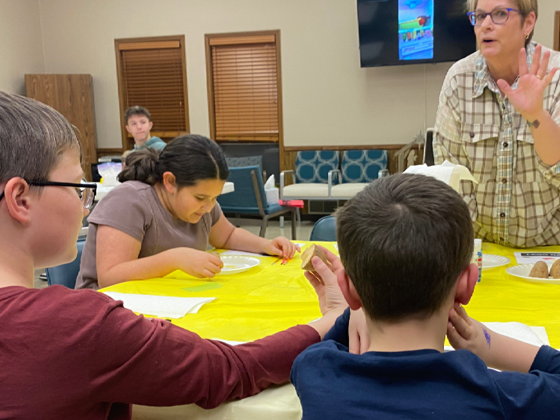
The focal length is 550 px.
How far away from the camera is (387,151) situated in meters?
6.78

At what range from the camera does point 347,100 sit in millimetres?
6936

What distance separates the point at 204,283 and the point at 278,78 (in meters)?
5.85

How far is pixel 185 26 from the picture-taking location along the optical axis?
7271mm

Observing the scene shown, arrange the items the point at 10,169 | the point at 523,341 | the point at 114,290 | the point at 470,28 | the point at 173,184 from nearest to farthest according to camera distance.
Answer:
the point at 10,169 → the point at 523,341 → the point at 114,290 → the point at 173,184 → the point at 470,28

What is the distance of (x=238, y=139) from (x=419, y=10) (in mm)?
2760

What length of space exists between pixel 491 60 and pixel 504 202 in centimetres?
46

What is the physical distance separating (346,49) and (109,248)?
18.8 feet

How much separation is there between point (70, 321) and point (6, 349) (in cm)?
8

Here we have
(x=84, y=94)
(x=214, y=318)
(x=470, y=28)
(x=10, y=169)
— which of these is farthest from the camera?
(x=84, y=94)

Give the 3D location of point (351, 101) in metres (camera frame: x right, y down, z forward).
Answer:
(0.89, -1.34, 6.92)

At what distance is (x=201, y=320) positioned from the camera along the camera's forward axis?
125 centimetres

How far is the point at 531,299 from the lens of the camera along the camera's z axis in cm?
133

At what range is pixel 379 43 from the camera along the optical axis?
21.4 feet

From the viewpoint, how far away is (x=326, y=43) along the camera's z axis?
6.89 meters

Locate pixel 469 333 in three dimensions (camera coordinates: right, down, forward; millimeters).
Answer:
(298, 195, 872)

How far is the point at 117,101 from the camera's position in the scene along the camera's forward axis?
7603 millimetres

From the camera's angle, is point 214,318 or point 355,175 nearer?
point 214,318

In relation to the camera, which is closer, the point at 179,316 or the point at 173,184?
the point at 179,316

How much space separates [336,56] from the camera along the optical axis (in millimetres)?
6880

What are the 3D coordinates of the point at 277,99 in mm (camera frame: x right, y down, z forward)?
(-38, -1434, 7211)

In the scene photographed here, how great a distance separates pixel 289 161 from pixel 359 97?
1.21m
